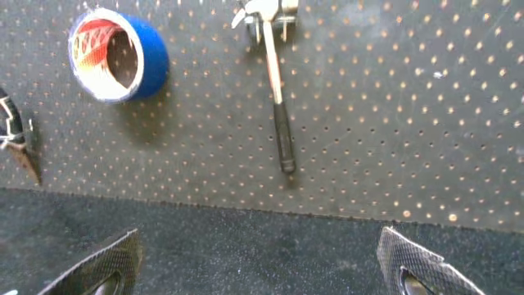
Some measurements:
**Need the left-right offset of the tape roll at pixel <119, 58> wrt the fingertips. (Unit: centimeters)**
18 cm to the left

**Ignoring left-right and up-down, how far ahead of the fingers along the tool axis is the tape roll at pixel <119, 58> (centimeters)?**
26 cm

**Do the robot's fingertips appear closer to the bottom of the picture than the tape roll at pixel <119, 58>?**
yes

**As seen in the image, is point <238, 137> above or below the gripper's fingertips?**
above

